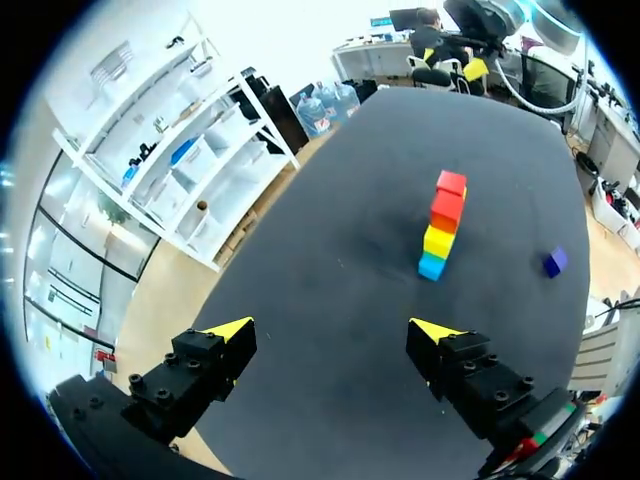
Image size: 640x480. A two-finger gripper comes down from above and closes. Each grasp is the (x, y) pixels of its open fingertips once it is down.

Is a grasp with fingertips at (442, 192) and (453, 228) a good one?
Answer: No

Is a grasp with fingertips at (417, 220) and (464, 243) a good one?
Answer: Yes

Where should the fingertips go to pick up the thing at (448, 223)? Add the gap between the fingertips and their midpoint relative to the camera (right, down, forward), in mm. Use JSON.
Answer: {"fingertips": [[424, 211], [467, 225]], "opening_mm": 54, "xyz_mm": [131, -30, 211]}

